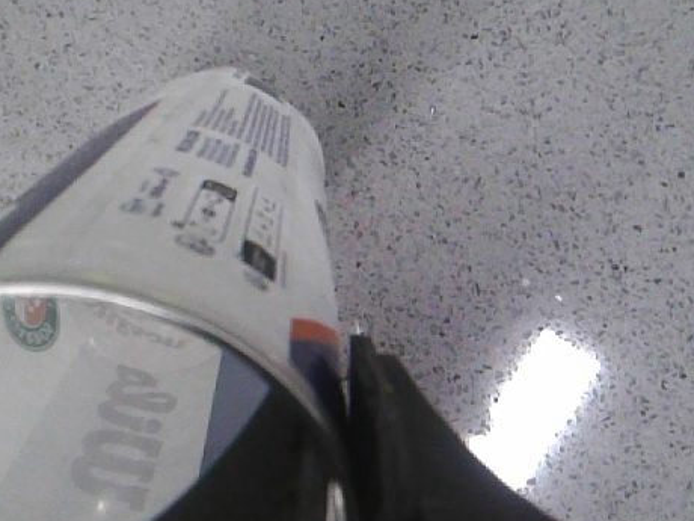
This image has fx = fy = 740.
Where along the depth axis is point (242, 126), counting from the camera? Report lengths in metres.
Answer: 0.170 m or so.
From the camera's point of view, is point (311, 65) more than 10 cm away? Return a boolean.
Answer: True
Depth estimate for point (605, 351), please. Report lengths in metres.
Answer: Looks like 0.282 m.
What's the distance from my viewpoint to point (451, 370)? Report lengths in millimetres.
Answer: Maybe 286 mm.
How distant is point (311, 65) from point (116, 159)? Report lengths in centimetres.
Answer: I get 18.5 cm.
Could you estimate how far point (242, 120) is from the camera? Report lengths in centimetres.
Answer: That's 17.6 cm.
